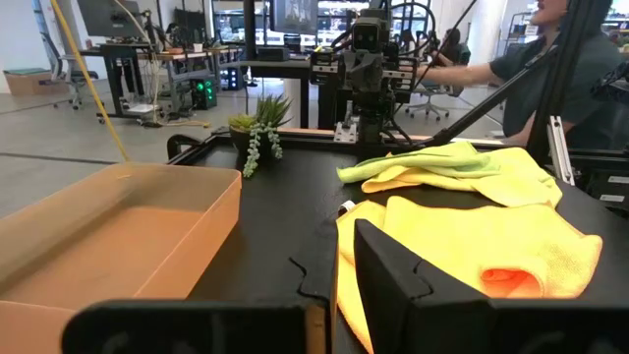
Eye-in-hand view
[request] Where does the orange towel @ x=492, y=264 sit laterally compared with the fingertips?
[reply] 166 millimetres to the right
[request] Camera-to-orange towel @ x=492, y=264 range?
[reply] 318 millimetres
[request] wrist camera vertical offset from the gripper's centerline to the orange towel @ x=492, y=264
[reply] 131 millimetres down
